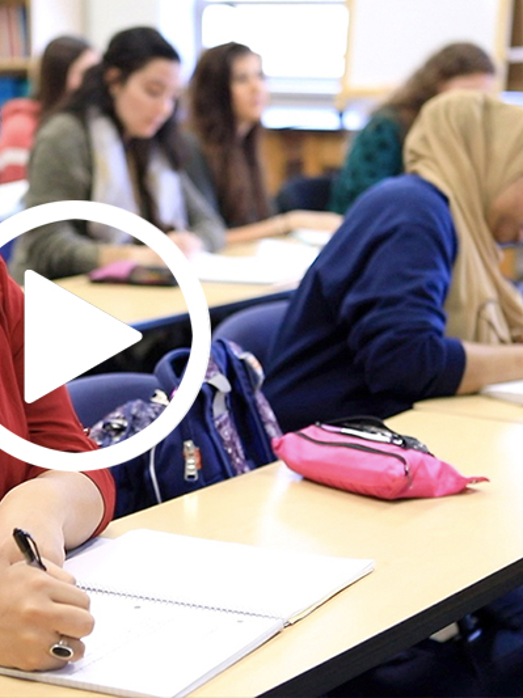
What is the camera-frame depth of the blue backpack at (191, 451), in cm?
203.3
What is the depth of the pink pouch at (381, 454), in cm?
182.4
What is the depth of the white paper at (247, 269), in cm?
361.5
